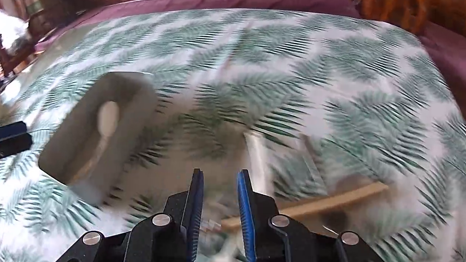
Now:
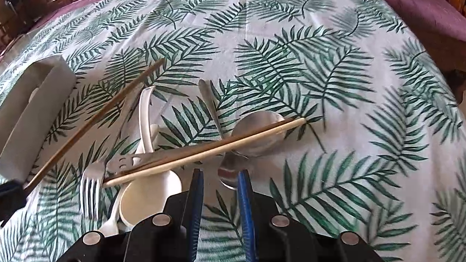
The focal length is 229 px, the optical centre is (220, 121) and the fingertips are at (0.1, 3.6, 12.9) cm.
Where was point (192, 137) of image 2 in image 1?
[299, 187]
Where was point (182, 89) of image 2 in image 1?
[282, 139]
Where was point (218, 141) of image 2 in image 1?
[322, 195]
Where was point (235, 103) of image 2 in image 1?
[332, 161]
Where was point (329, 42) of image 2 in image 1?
[396, 110]
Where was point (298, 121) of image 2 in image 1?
[380, 185]
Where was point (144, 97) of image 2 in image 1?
[256, 143]
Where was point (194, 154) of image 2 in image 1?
[304, 203]
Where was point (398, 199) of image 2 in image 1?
[432, 245]
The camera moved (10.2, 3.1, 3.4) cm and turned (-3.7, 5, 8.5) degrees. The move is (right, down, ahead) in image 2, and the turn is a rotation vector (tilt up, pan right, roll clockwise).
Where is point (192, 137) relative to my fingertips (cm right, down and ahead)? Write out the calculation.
Match in image 1: (299, 187)
Lens distortion: too large to triangulate
Estimated depth ≈ 21.5 cm
Right of the camera = (x - centre x) * depth / focal length = (192 - 220) * 21.5 / 229 = -2.6 cm
Down from the camera = (y - centre y) * depth / focal length = (137 - 121) * 21.5 / 229 = 1.5 cm
From the fingertips = (right, down, depth) - fingertips = (-2.6, 1.5, 21.5) - (0.1, 3.6, 12.9) = (-2.7, -2.1, 8.6) cm
Would the fingertips close on that exact spot? no
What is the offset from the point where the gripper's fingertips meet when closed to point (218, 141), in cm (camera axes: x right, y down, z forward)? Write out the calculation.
Match in image 1: (322, 195)
Lens distortion: too large to triangulate
Estimated depth ≈ 18.7 cm
Right of the camera = (x - centre x) * depth / focal length = (218 - 220) * 18.7 / 229 = -0.2 cm
Down from the camera = (y - centre y) * depth / focal length = (141 - 121) * 18.7 / 229 = 1.6 cm
From the fingertips = (right, down, depth) - fingertips = (-0.2, 1.6, 18.7) - (0.1, 3.6, 12.9) = (-0.3, -2.0, 5.8) cm
Would the fingertips close on that exact spot? no
